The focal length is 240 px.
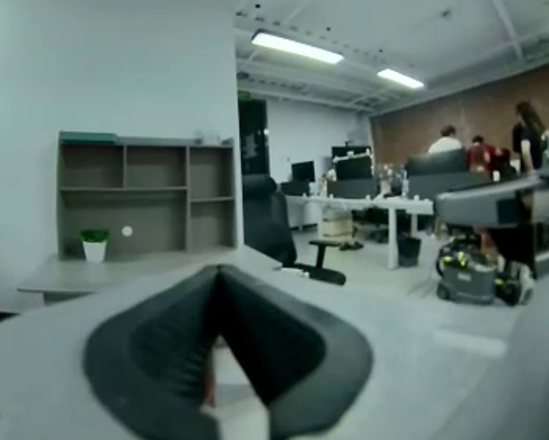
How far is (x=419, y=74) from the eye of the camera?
3934mm

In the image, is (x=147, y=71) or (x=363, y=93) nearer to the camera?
(x=147, y=71)

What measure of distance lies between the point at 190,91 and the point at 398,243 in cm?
284.9

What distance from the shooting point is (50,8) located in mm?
562

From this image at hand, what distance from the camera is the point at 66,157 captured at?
84.0cm

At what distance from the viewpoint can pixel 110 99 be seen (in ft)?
2.964

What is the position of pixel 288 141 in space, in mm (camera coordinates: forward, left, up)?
(4575, -320, 1522)

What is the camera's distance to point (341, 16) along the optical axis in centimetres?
210.3

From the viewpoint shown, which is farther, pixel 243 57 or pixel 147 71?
pixel 243 57

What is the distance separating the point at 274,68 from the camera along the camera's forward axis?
3.010 m

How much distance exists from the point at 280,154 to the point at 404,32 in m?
2.914

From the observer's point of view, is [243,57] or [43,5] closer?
[43,5]

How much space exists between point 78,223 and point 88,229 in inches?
2.27

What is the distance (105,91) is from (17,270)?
1070 millimetres

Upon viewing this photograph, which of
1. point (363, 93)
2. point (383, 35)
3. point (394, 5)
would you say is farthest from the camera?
point (363, 93)

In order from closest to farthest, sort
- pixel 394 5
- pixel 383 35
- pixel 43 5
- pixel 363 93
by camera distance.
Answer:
pixel 43 5
pixel 394 5
pixel 383 35
pixel 363 93

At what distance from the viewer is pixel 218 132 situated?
1231mm

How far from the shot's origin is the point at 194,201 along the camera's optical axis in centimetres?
115.1

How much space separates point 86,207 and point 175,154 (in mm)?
552

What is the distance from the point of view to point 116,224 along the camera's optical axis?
1046 mm

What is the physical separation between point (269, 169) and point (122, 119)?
359.9cm

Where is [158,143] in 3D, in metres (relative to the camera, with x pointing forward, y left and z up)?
(1.002, 0.554, 0.355)

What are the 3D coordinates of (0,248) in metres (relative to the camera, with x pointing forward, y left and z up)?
(0.730, 1.312, -0.269)
